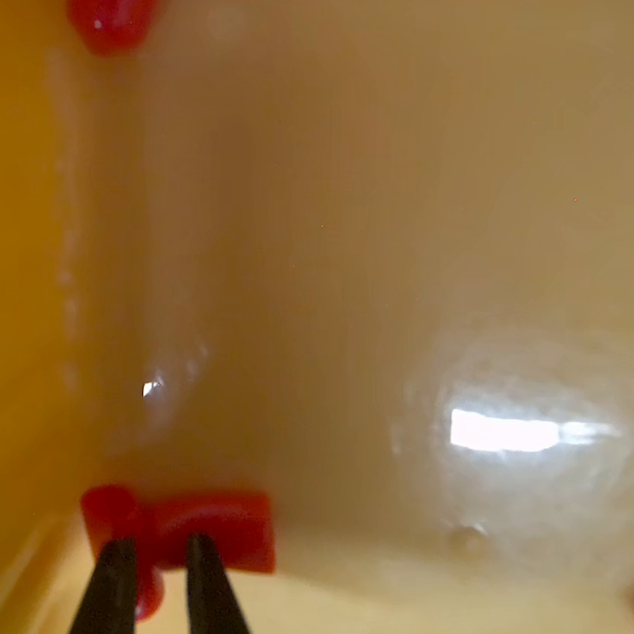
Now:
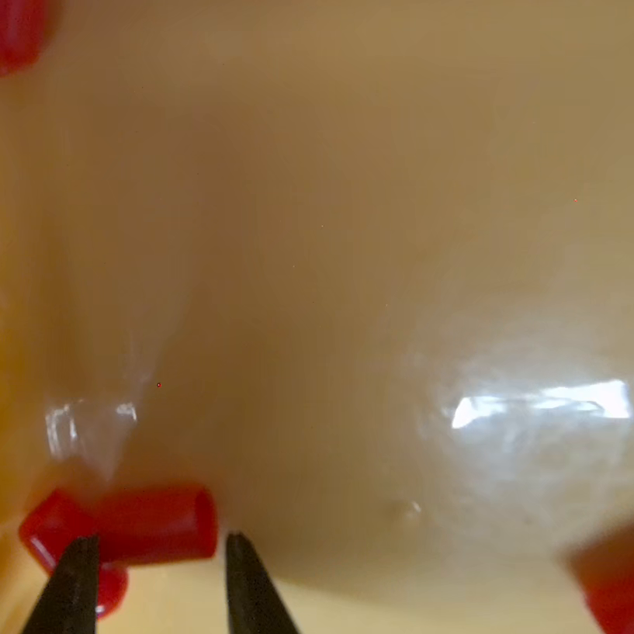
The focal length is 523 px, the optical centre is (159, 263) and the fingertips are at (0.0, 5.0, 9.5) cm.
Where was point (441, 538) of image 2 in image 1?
[507, 567]
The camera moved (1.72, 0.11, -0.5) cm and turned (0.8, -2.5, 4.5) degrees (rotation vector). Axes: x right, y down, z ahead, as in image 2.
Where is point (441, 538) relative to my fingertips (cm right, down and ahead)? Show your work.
In image 1: (507, 567)
Lens distortion: small
Corrected for the turn = (507, 567) rotated by (-0.8, 2.5, -4.5) degrees = (568, 556)
Shift in x = 568 − 441 = 127 px
Pixels from centre = 568 − 159 = 409 px
Depth = (focal length × move right − pixels from centre × move ahead) / shift = (523 × 1.72 − 409 × (-0.5)) / 127 = (899.56 − (-204.5)) / 127 = 1104.06 / 127 = 8.7 cm
Right of the camera ≈ 4.7 cm
Down from the camera ≈ 4.3 cm
Offset = (right, down, depth) − fingertips = (4.7, 4.3, 8.7) − (0.0, 5.0, 9.5) = (4.7, -0.7, -0.8) cm
Between the fingers? maybe
